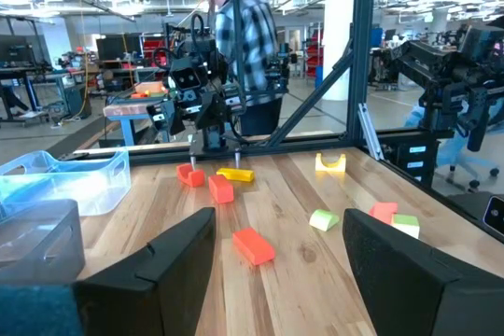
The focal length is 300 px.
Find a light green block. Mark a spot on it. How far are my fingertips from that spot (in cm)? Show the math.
Where the fingertips would meet: at (285, 223), depth ≈ 11.0 cm
Light green block: at (323, 219), depth ≈ 43.3 cm
Forward = object depth − fingertip depth = 43.3 − 11.0 = 32.3 cm
Right of the fingertips ≈ 8.4 cm
Down from the fingertips ≈ 5.1 cm
Distance = √(forward² + right² + down²) = √(32.3² + 8.4² + 5.1²) = 33.8 cm
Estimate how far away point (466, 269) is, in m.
0.066
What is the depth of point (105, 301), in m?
0.038
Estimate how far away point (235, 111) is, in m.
0.579
